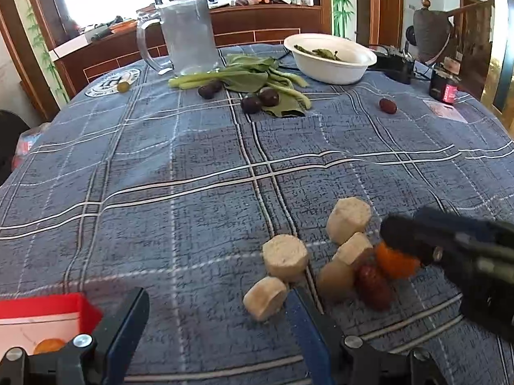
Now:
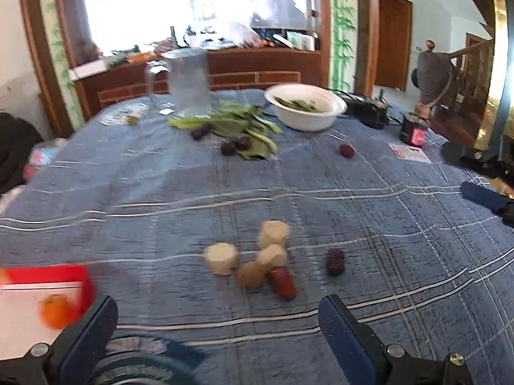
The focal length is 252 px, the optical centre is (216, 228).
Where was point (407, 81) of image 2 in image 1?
[402, 39]
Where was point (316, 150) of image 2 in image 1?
[356, 104]
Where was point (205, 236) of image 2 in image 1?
[250, 225]
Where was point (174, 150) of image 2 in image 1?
[181, 112]
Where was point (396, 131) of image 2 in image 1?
[425, 86]
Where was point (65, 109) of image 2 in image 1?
[50, 92]
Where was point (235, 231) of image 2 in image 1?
[288, 214]
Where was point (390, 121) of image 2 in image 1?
[416, 75]
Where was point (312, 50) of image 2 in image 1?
[311, 6]
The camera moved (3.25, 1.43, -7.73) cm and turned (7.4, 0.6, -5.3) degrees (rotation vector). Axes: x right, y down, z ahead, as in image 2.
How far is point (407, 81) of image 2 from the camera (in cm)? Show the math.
Same point in image 1: (402, 39)
Lens distortion: too large to triangulate
Estimated depth ≈ 291.7 cm
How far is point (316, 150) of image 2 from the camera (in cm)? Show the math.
Same point in image 1: (356, 104)
Lens distortion: too large to triangulate
Estimated depth ≈ 35.1 cm
